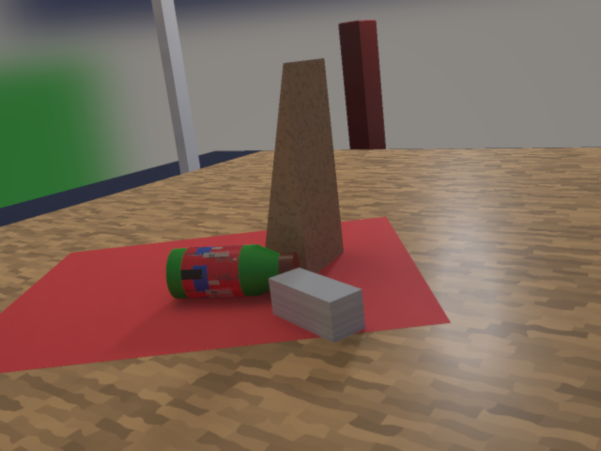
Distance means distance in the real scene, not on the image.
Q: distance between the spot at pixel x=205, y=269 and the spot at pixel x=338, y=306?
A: 5.9 inches.
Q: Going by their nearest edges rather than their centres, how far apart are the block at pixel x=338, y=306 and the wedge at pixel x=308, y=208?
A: 2.2 inches.
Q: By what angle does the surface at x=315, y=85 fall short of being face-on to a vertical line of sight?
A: 90°.
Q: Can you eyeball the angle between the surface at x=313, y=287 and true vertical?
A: 90°.
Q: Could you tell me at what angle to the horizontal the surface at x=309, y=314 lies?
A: 90°.
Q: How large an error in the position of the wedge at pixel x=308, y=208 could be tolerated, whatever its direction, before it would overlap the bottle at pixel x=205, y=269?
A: 0.7 inches.
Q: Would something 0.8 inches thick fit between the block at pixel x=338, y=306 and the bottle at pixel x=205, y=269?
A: No.
